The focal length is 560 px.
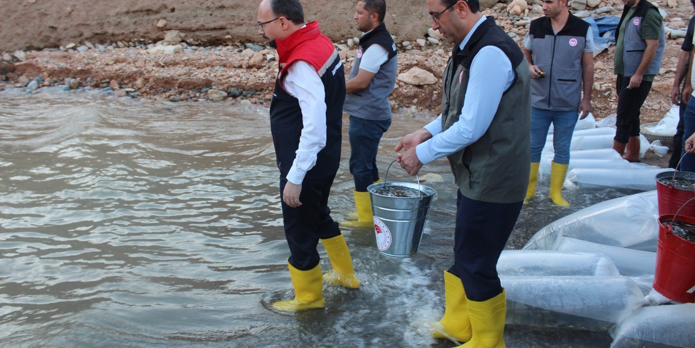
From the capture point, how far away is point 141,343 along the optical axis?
10.3 feet

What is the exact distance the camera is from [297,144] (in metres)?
2.96

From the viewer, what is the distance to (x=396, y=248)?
10.9 feet

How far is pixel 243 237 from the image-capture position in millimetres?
4738

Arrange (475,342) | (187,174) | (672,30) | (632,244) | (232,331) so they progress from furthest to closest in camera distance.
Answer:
(672,30) → (187,174) → (632,244) → (232,331) → (475,342)

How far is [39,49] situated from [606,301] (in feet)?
47.5

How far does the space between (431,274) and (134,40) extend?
12258 mm

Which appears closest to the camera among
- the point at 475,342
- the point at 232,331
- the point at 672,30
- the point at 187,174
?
the point at 475,342

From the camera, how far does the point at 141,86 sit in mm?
11430

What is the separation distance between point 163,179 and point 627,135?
522 centimetres

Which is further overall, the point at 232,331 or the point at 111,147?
the point at 111,147

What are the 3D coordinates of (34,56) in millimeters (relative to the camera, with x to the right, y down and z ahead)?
(-7263, -2715, 12930)

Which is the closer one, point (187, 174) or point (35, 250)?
point (35, 250)

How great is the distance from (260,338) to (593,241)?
2.40m

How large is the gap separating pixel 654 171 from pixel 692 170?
3.69ft

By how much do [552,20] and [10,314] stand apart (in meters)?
4.69

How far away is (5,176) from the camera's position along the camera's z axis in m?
6.23

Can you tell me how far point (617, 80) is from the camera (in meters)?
6.30

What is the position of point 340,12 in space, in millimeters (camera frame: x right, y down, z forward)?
(-163, -3882, 13391)

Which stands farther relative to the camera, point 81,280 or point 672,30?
point 672,30

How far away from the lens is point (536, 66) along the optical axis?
16.4ft

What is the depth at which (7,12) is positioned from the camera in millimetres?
13641

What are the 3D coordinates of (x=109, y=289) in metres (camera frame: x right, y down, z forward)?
(-1.61, 0.78, 3.76)
